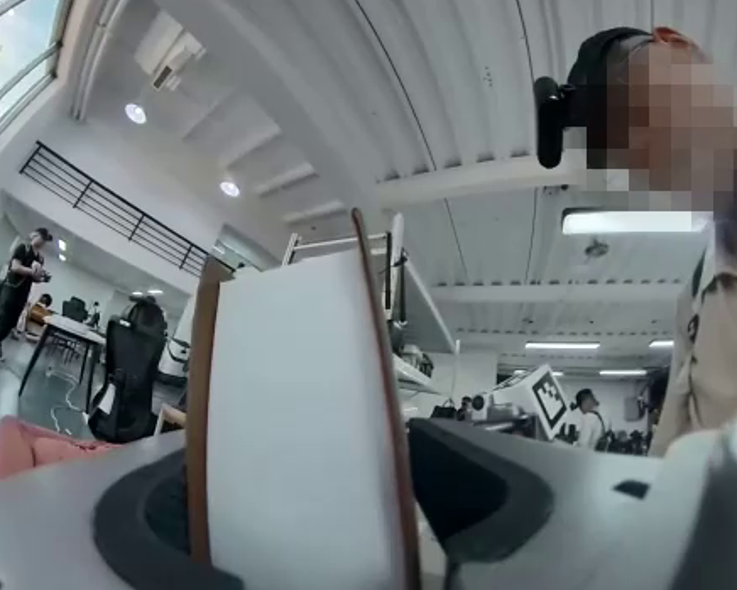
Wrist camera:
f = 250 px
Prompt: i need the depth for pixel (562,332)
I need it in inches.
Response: 170.8

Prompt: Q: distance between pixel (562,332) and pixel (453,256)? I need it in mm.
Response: 3236

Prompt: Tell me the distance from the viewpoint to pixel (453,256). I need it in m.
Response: 2.920

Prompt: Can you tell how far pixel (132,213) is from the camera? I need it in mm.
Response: 4501

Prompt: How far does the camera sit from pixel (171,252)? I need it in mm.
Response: 5492

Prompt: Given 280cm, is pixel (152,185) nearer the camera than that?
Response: no

